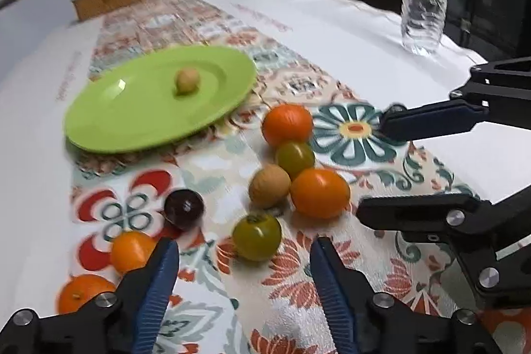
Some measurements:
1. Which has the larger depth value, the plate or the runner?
plate
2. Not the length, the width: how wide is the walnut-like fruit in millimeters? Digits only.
28
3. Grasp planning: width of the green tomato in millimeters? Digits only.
28
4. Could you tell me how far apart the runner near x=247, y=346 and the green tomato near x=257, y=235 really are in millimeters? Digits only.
60
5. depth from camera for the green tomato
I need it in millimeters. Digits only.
156
